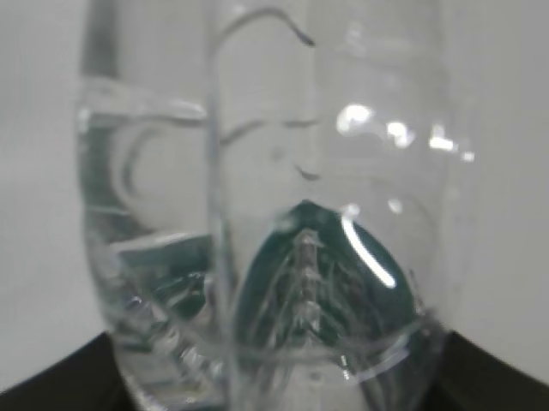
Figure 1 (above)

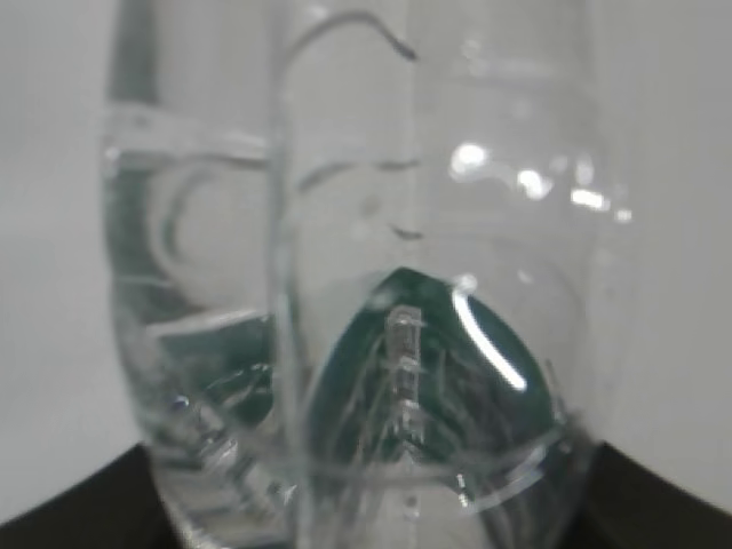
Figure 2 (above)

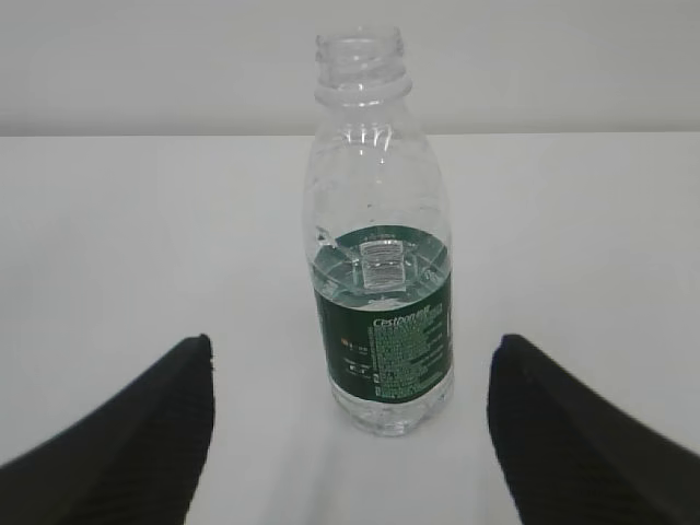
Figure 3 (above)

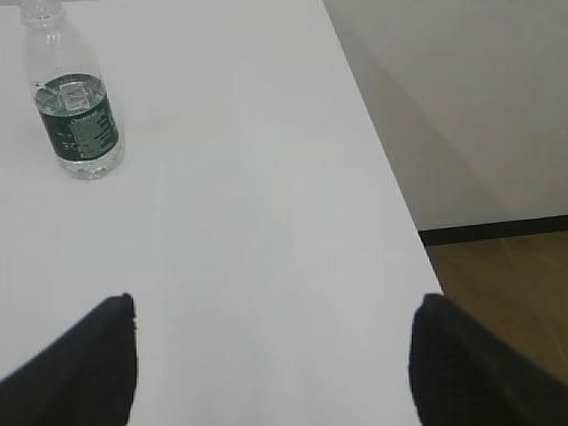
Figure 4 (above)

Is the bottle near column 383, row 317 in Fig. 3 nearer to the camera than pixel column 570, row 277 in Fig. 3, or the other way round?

the bottle near column 383, row 317 in Fig. 3

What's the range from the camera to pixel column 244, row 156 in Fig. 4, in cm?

54.1 centimeters

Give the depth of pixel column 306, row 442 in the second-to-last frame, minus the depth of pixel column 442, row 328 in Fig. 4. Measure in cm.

15.4 centimeters

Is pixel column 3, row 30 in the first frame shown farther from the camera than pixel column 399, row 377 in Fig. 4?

no

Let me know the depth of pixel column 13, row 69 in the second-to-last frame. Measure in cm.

52.8 centimeters

